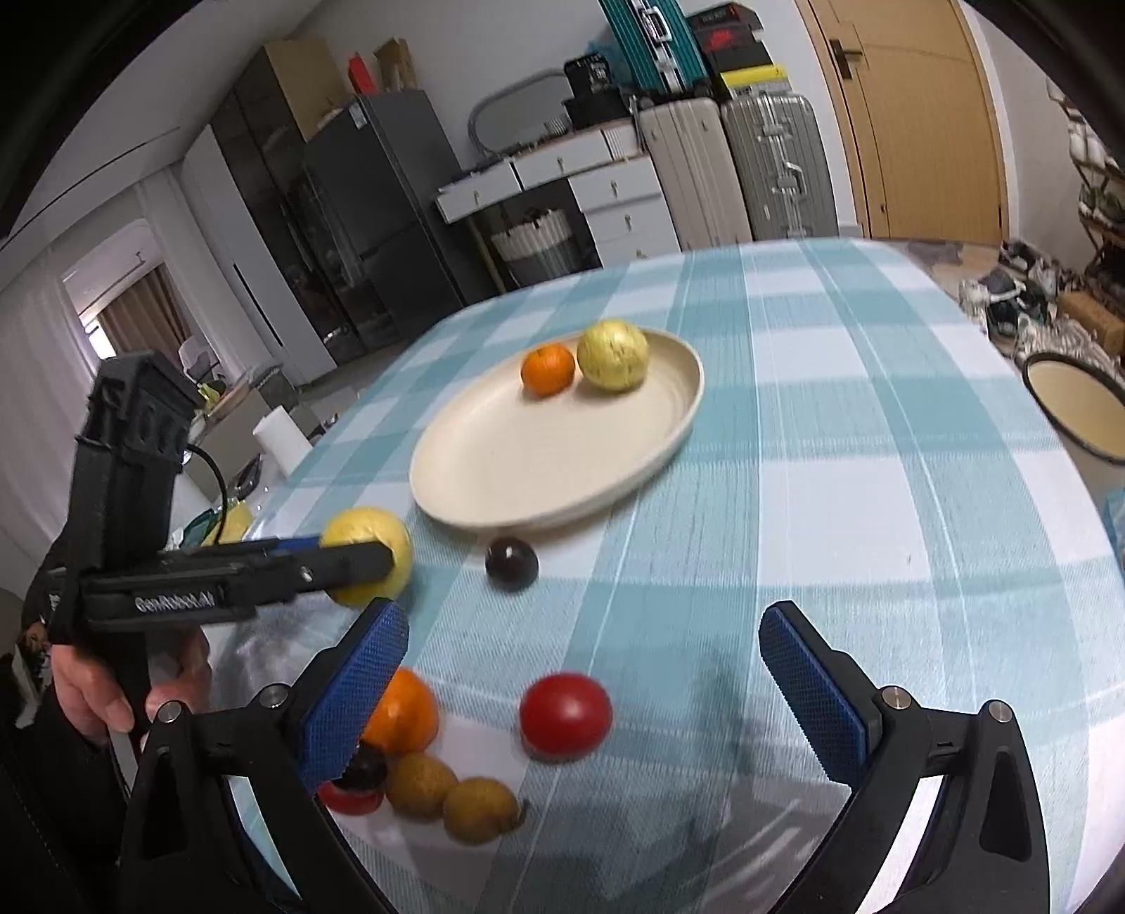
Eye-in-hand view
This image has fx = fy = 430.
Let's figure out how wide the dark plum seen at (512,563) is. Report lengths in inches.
1.0 inches.
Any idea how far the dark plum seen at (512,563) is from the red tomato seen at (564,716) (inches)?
3.2 inches.
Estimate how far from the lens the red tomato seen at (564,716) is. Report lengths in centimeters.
12.1 centimeters.
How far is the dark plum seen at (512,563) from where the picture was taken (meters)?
0.189 meters.
